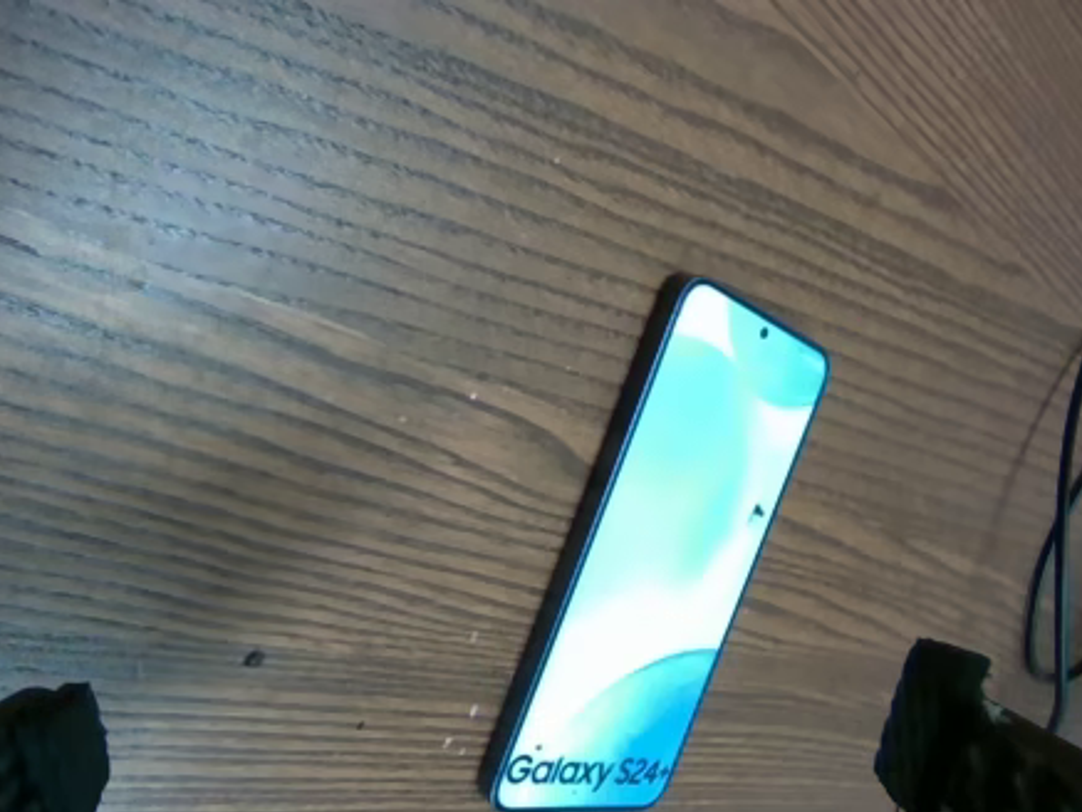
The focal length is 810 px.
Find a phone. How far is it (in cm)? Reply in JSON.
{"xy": [726, 382], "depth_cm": 22.8}
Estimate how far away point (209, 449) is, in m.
0.160
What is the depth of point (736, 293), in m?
0.234
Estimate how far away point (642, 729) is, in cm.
24.7
